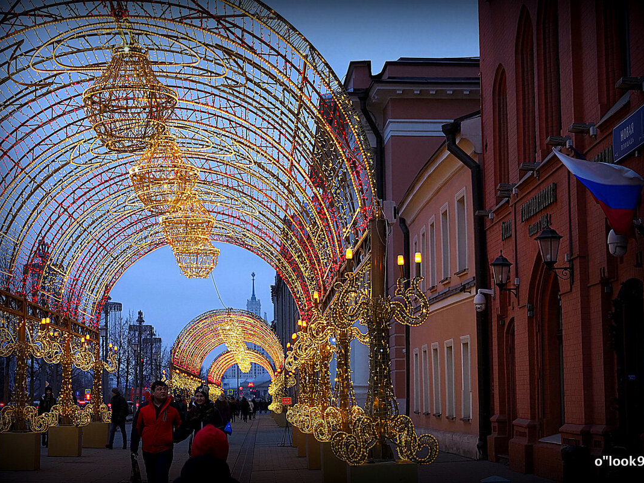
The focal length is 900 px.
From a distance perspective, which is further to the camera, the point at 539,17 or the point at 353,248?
the point at 353,248

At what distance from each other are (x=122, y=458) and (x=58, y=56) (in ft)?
35.8

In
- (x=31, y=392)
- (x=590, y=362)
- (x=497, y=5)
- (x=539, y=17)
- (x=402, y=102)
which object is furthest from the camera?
(x=31, y=392)

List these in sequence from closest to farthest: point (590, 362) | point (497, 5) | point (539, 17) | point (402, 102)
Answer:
1. point (590, 362)
2. point (539, 17)
3. point (497, 5)
4. point (402, 102)

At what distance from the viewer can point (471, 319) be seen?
22124mm

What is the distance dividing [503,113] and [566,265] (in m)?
6.20

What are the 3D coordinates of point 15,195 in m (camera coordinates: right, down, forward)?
(-11.04, -1.68, 32.38)

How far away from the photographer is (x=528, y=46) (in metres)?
18.1

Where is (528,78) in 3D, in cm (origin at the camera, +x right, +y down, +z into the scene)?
(413, -327, 1802)

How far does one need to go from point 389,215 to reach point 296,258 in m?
7.00

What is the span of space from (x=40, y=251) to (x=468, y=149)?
750 inches

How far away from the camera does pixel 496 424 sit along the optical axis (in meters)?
19.6

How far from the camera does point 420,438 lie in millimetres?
12238

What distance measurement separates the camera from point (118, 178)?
35.4 metres

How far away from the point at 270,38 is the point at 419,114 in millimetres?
14153

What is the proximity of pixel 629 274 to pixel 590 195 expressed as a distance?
1909 mm

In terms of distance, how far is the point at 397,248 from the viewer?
3305cm

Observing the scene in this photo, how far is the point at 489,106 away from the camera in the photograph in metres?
20.8

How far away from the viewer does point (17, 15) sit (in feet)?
63.7

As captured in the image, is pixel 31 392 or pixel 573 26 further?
pixel 31 392

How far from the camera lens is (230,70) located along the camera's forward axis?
894 inches

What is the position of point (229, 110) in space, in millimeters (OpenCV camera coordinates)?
(-3013, -4279, 29274)

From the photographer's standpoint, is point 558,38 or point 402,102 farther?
point 402,102
